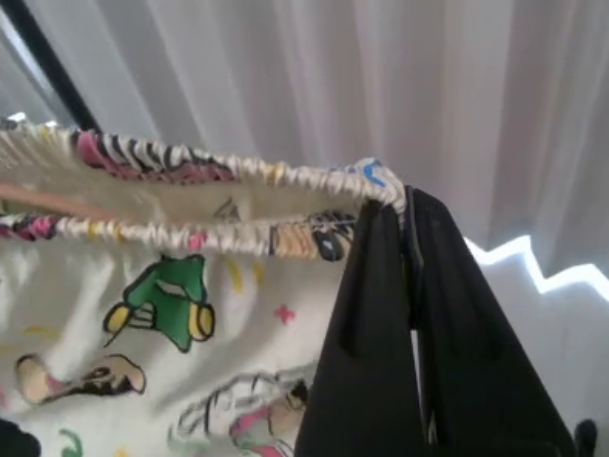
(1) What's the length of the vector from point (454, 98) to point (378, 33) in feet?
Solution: 0.8
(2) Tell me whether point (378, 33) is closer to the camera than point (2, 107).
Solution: Yes
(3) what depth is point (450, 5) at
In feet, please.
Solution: 3.2
